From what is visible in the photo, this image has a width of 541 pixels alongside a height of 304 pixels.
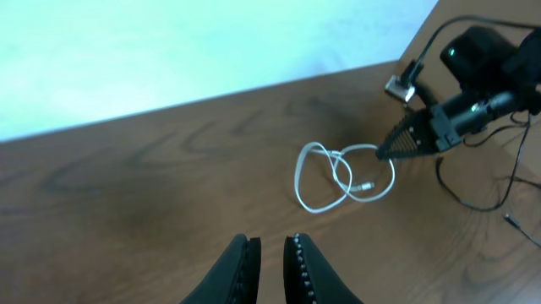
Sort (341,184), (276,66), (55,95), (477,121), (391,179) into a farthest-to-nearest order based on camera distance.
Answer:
(276,66) → (391,179) → (341,184) → (55,95) → (477,121)

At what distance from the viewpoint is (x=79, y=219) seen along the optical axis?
371 mm

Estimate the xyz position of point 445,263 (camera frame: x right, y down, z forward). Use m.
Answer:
(0.306, 0.199, 0.483)

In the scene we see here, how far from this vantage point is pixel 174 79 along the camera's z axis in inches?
19.42

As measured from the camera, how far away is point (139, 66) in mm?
437

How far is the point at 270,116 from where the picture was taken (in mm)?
597

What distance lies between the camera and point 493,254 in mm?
525

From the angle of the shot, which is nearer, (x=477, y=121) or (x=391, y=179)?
(x=477, y=121)

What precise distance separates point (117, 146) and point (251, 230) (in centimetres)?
26.2

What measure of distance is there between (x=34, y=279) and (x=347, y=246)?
425 millimetres

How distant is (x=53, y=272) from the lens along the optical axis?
1.076 ft

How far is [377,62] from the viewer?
87.5 centimetres

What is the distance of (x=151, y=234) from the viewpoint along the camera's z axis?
385mm

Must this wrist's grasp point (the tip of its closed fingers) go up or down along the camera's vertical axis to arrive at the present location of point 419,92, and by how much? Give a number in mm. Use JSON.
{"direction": "up", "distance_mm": 122}

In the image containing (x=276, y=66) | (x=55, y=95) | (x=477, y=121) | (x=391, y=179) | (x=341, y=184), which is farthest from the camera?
(x=276, y=66)

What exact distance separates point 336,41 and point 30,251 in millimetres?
690

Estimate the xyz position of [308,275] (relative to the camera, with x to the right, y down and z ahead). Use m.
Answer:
(0.009, 0.030, 0.067)

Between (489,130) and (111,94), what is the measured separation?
0.965 metres

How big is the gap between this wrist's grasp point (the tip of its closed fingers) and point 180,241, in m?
0.335

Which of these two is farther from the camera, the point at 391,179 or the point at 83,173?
the point at 391,179

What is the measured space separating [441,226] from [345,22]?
1.609ft

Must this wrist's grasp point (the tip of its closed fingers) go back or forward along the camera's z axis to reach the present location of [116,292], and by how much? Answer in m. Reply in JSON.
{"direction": "forward", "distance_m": 0.237}

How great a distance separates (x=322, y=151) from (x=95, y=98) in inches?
16.48

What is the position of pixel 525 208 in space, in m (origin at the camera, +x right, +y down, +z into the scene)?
(0.591, 0.131, 0.636)

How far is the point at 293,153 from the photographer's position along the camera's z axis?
0.550 metres

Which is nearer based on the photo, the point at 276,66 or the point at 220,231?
the point at 220,231

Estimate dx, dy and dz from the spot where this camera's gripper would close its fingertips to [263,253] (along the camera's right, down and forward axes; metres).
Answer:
(-0.013, 0.118, 0.315)
